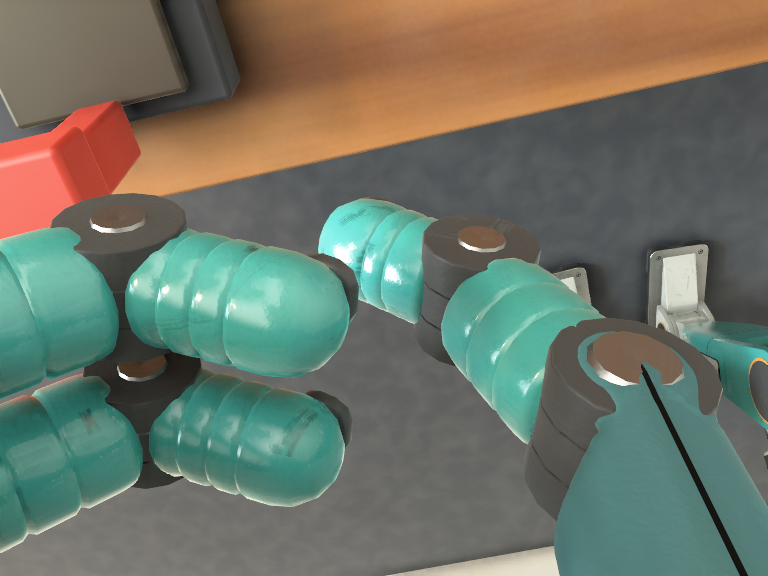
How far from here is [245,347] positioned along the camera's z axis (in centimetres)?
8.1

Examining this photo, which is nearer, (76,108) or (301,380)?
(76,108)

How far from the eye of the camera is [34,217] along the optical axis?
6.80 inches

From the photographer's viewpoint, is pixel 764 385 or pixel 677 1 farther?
pixel 764 385

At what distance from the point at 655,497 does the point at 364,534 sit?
156.3cm

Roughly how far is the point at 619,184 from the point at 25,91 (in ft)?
3.455

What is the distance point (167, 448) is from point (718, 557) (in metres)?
0.067

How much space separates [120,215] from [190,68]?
0.163m

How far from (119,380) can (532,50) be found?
0.692 feet

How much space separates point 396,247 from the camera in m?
0.113

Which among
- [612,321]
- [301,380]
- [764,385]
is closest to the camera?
[612,321]

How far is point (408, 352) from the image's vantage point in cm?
130.4

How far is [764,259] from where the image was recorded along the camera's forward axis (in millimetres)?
1234

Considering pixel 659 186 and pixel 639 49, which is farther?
pixel 659 186

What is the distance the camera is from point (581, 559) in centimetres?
6.9

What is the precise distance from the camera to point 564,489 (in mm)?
86

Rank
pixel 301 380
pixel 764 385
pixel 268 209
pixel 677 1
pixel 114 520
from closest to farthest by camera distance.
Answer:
pixel 677 1
pixel 764 385
pixel 268 209
pixel 301 380
pixel 114 520

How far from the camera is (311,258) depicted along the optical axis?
8.6 cm

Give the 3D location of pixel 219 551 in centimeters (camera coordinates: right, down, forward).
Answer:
(-35.8, 57.4, 155.1)

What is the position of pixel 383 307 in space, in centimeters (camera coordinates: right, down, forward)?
(0.0, 0.3, 12.0)

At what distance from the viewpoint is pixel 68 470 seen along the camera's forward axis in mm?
89

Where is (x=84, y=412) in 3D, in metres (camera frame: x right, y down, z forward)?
(-0.039, 0.016, 0.092)
